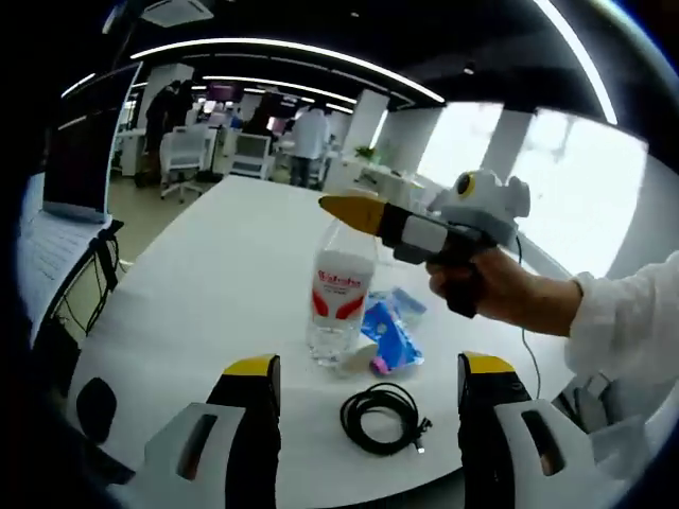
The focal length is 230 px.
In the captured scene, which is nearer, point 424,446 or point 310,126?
point 424,446

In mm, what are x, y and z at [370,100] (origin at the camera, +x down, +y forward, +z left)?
(-4046, 4586, -226)

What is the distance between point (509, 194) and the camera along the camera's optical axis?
16.9 centimetres

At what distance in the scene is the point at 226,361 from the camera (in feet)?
0.847

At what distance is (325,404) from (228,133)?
11.268 feet

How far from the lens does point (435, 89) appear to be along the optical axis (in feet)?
11.250

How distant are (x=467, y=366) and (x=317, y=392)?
260 mm

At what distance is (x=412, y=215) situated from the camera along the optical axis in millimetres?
164

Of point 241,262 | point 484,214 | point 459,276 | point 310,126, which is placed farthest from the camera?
point 310,126

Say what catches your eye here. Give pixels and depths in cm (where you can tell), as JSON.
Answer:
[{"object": "water bottle", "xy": [340, 302]}, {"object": "blue packet", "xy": [390, 332], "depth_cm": 38.6}, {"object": "coiled black cable", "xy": [383, 415]}, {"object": "white desk", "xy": [211, 285], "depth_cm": 35.9}]

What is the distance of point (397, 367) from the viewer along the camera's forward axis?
0.342 m

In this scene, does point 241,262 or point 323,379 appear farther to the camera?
point 241,262

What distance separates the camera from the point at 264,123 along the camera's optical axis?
2.180 meters

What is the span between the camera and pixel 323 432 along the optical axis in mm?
226

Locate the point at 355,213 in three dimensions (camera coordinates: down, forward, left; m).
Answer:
(-0.036, 0.166, 0.004)

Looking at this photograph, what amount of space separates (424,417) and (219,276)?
1.472 ft

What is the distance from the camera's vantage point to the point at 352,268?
0.192m

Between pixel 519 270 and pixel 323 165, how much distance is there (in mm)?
3136
